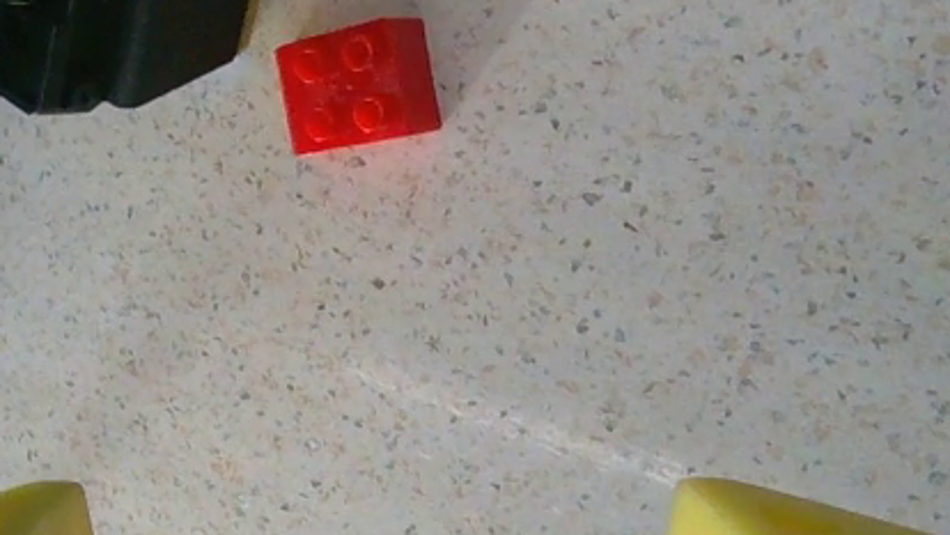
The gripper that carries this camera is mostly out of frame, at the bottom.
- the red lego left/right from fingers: 0.4 cm to the left.
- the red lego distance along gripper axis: 16.0 cm.
